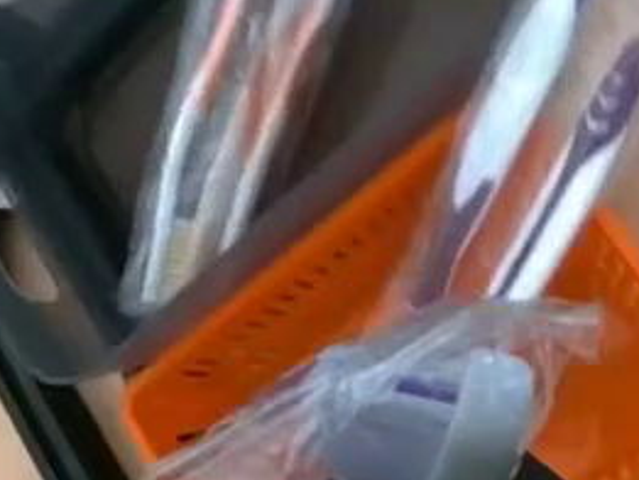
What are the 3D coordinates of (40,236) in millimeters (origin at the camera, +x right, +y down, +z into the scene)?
(-93, -1, 271)

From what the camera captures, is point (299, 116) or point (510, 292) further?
point (299, 116)

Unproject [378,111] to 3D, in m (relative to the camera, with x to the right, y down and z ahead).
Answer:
(0.021, -0.044, 0.278)

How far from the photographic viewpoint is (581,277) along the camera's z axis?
0.23m

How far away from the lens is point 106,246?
29.7 centimetres

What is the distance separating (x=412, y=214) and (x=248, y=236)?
4.9 cm

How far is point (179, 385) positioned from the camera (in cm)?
25.0

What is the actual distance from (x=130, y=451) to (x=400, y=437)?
9.49 inches

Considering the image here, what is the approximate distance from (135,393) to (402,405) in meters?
0.17

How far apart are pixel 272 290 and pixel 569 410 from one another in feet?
0.32

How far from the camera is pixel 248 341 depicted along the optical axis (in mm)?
252

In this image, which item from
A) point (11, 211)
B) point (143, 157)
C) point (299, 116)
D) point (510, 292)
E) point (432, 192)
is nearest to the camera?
point (510, 292)

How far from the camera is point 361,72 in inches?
11.15

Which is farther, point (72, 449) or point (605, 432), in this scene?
point (72, 449)

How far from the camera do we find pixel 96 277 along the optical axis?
0.904 ft

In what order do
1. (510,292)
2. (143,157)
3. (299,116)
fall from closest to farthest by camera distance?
(510,292)
(299,116)
(143,157)

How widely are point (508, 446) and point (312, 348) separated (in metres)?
0.20

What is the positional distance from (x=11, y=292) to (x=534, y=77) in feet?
0.55

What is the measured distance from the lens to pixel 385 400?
3.25 inches

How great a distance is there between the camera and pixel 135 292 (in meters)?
0.26

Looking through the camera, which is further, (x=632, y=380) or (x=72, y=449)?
(x=72, y=449)

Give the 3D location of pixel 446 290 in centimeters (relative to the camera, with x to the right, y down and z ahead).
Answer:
(3.4, 1.4, 21.0)

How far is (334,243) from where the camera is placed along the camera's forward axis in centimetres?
22.6
